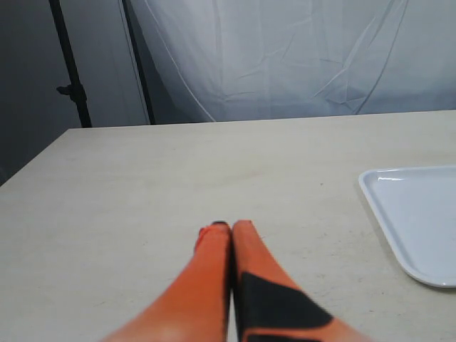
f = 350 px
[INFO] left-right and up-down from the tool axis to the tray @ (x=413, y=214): right by 224 mm, then down by 146 mm
